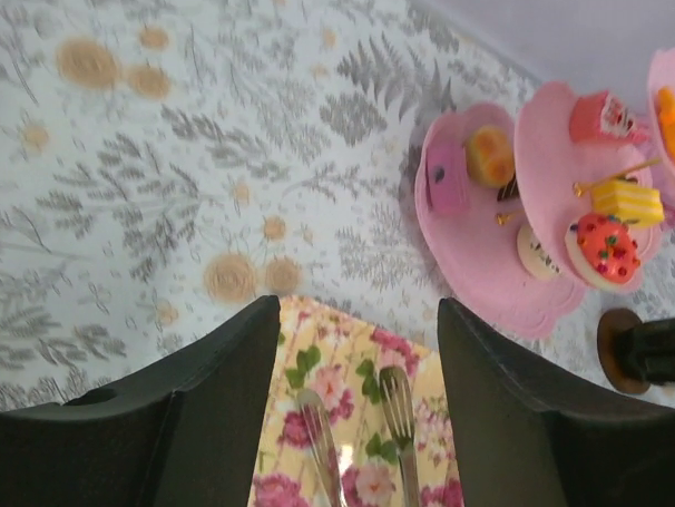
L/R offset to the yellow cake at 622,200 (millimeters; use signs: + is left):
-234
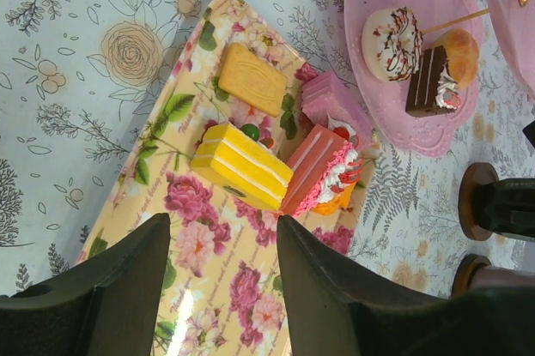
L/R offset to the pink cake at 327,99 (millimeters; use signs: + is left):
-75
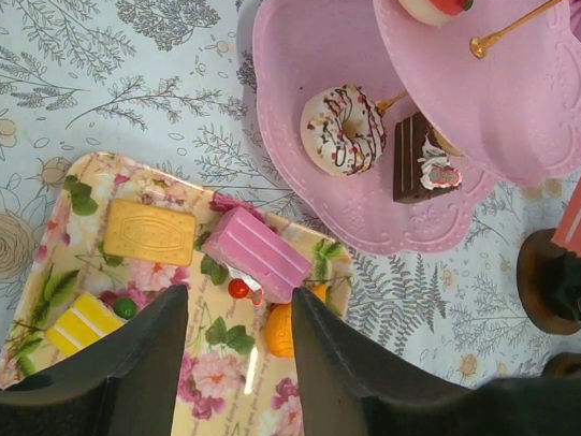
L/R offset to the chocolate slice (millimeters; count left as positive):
-140
